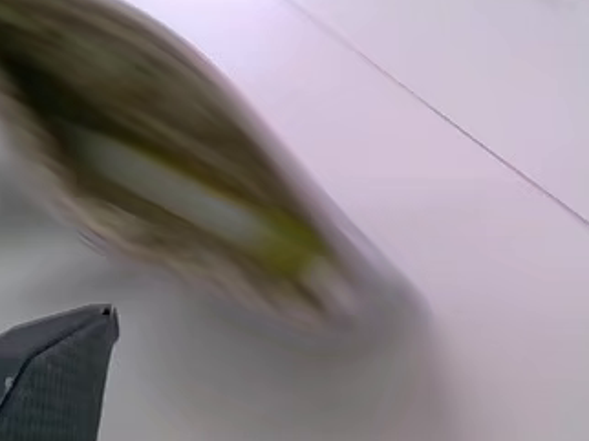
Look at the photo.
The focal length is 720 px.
- Range to the spot at (553,202) (metres)? Tell me briefly.
- The spot at (553,202) is at a depth of 0.34 metres.
- Tell me if the spot at (417,134) is nearer to the camera than 0.17 metres.
- no
- what is distance of the spot at (105,21) to the camera
(Unit: metres) Tell me briefly.
- The distance between the lens and the spot at (105,21) is 0.19 metres.
